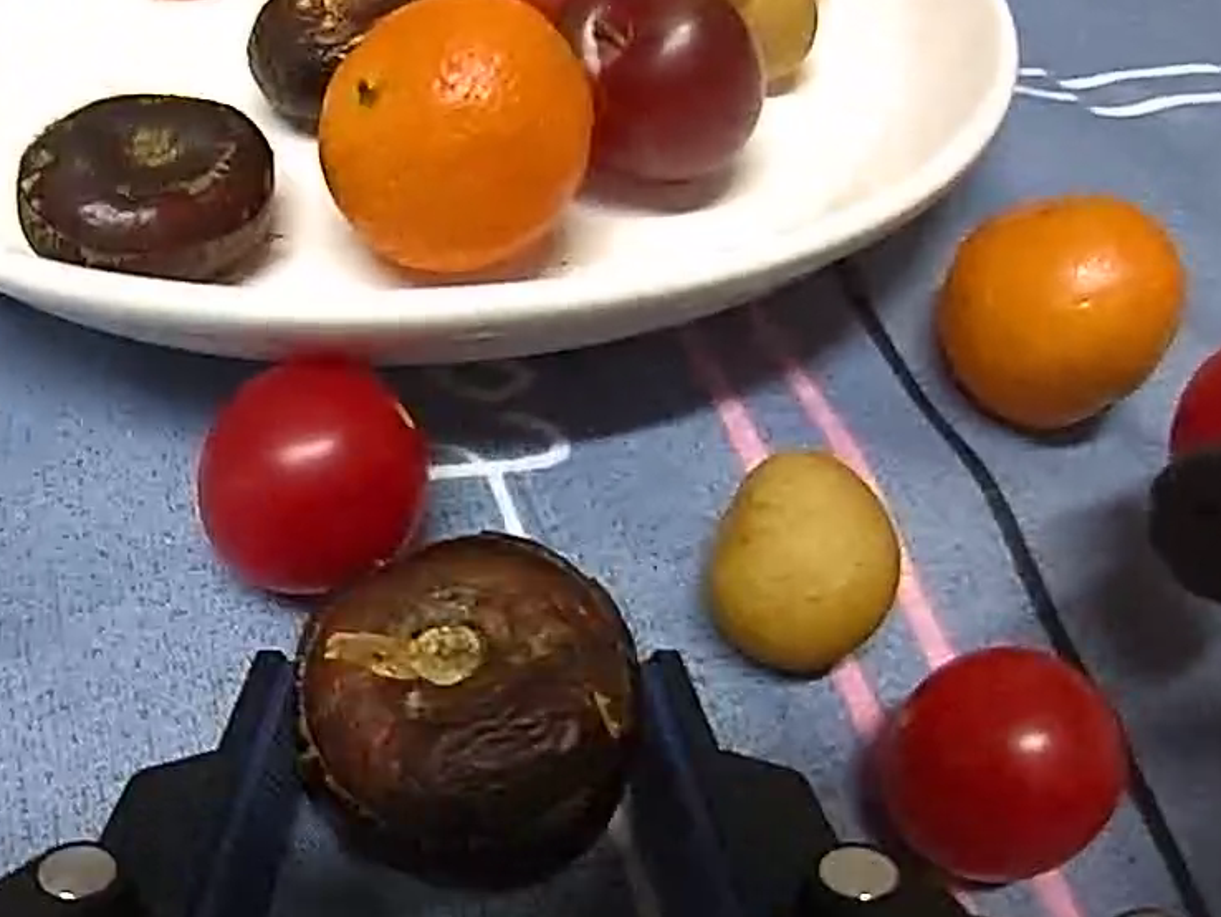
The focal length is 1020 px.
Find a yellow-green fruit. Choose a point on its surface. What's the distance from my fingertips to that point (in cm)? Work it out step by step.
Where the fingertips would meet: pixel (461, 694), depth ≈ 13.1 cm
Yellow-green fruit: pixel (804, 563), depth ≈ 11.6 cm
Ahead = object depth − fingertip depth = 11.6 − 13.1 = -1.5 cm
Right of the fingertips ≈ 4.1 cm
Down from the fingertips ≈ -1.9 cm
Straight-line distance = √(ahead² + right² + down²) = √((-1.5)² + 4.1² + (-1.9)²) = 4.8 cm
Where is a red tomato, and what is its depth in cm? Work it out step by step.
Location: (308, 480)
Edge pixels: (207, 533), (411, 416)
Size in pixels = √((411 − 207)² + (533 − 416)²) = 235 px
Actual size ≈ 2.9 cm
Depth = focal length × actual size / size in pixels = 1020 × 2.9 / 235 = 12.6 cm
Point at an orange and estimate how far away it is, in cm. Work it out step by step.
Location: (455, 115)
Edge pixels: (346, 215), (569, 47)
Size in pixels = √((569 − 346)² + (215 − 47)²) = 279 px
Actual size ≈ 4.1 cm
Depth = focal length × actual size / size in pixels = 1020 × 4.1 / 279 = 15.0 cm
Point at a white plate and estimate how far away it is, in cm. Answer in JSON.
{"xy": [23, 17], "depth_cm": 22.3}
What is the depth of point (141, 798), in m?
0.090
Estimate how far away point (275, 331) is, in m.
0.123
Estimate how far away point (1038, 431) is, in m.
0.148
